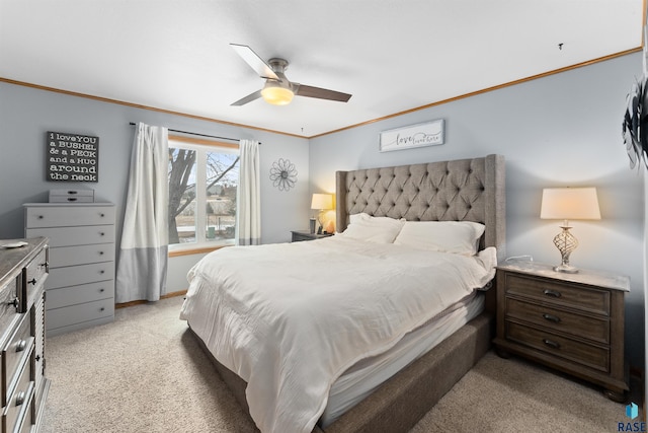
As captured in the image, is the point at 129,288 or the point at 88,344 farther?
the point at 129,288

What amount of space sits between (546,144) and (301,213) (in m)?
3.48

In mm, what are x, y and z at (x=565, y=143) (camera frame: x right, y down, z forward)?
(2010, -607, 2375)

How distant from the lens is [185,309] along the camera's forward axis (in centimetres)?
237

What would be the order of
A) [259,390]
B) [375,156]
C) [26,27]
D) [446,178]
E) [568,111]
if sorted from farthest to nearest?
1. [375,156]
2. [446,178]
3. [568,111]
4. [26,27]
5. [259,390]

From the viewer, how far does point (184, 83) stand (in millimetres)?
2764

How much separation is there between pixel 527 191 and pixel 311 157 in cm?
329

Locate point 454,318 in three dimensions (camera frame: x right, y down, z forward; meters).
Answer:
(0.94, 0.74, 2.06)

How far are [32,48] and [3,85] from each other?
3.39 feet

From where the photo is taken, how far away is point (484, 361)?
224cm

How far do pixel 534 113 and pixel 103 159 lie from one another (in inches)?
174

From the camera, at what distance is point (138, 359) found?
2270 millimetres

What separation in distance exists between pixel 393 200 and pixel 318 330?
2.51m

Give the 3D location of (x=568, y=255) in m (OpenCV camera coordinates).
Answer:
(1.88, 0.30, 2.20)

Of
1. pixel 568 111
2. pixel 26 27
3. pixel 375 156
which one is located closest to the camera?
pixel 26 27

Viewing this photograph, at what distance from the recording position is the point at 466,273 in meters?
2.17

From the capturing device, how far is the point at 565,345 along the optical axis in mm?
1981

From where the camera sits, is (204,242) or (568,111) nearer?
(568,111)

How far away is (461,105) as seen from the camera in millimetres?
3039

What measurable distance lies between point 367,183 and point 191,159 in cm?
244

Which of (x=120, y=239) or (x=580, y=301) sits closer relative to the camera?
(x=580, y=301)

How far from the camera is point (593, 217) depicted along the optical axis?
6.53 feet

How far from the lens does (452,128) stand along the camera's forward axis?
3.12m
